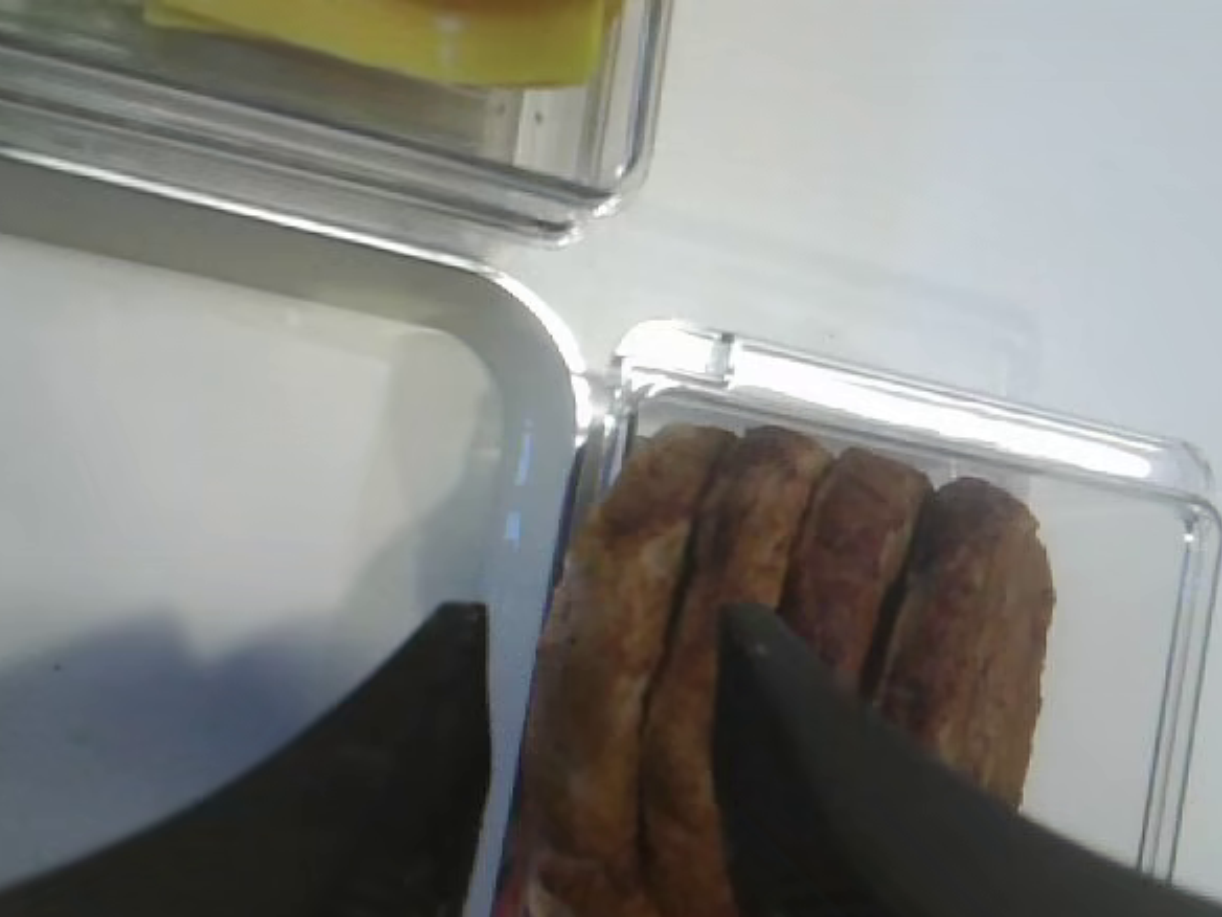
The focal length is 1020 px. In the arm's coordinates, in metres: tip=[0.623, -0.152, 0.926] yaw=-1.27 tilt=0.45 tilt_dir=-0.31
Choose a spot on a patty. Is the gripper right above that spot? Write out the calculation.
Patty: pixel (601, 643)
Where the gripper would land: (548, 636)
Offset right in the image ≈ 0.007 m
Offset up in the image ≈ -0.001 m
Image right, in the arm's axes = (cos(yaw), sin(yaw)) = (cos(-1.27), sin(-1.27)) = (0.296, -0.955)
Image up, in the arm's axes = (-sin(yaw), cos(yaw)) = (0.955, 0.296)
Move = offset right × image right + offset up × image up = 0.007 × (0.296, -0.955) + (-0.001) × (0.955, 0.296) = (0.001, -0.007) m
Goal = tip + move = (0.623, -0.152) + (0.001, -0.007) = (0.624, -0.159) m
Length of the move = √(0.001² + (-0.007)²) = 0.007 m
Lined up (within 0.02 m)? 0.007 < 0.02, so yes
